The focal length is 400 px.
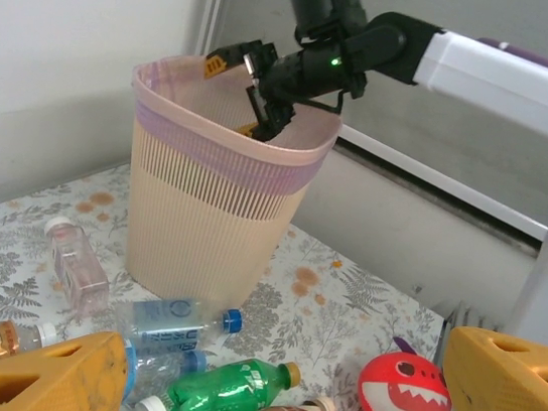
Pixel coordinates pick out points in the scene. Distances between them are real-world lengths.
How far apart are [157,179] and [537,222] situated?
0.68 meters

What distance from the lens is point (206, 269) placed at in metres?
0.52

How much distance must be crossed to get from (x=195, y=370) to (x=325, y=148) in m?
0.31

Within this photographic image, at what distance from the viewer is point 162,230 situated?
514 millimetres

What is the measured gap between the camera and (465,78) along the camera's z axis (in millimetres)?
361

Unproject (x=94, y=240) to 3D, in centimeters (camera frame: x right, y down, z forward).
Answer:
(-28.9, 5.6, 63.7)

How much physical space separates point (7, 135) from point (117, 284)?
32.0 centimetres

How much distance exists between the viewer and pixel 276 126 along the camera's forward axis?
0.49m

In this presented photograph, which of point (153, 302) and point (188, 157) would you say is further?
point (153, 302)

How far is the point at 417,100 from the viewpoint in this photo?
0.76m

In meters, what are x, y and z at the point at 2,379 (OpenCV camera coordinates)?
(-0.049, 0.032, 0.072)

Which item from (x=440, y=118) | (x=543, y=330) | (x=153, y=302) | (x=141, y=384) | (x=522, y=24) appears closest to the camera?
(x=543, y=330)

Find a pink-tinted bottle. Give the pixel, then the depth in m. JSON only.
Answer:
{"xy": [77, 272], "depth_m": 0.494}

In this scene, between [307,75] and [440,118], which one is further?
[440,118]

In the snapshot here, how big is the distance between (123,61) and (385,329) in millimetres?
700

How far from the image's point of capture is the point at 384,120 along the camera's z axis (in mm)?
804

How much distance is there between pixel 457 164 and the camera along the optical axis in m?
0.77

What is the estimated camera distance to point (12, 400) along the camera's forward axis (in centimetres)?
6.3
